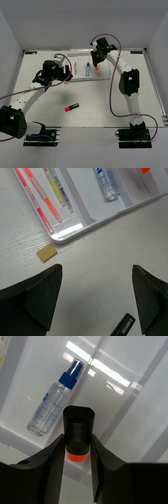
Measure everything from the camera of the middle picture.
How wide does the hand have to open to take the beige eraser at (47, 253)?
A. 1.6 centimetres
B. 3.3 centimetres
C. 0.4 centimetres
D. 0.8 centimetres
B.
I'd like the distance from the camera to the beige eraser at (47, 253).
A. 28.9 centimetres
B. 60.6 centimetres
A.
